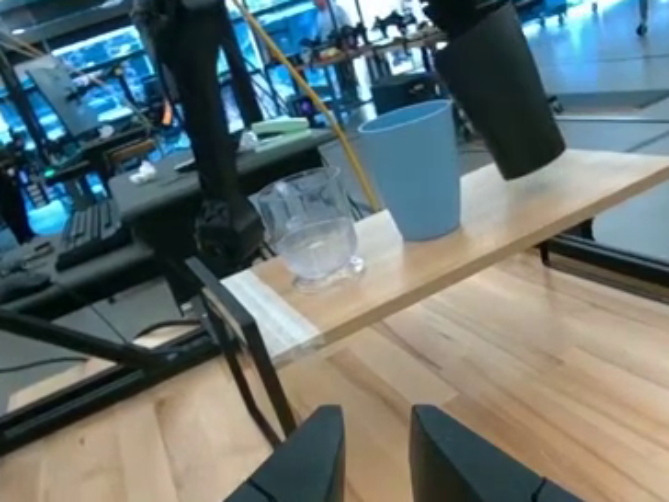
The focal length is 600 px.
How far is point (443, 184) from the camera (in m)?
0.499
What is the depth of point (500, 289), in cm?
71.9
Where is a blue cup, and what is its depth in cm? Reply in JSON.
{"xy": [414, 166], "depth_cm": 48.7}
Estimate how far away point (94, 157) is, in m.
3.195
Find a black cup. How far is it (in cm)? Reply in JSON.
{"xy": [498, 74], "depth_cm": 50.3}
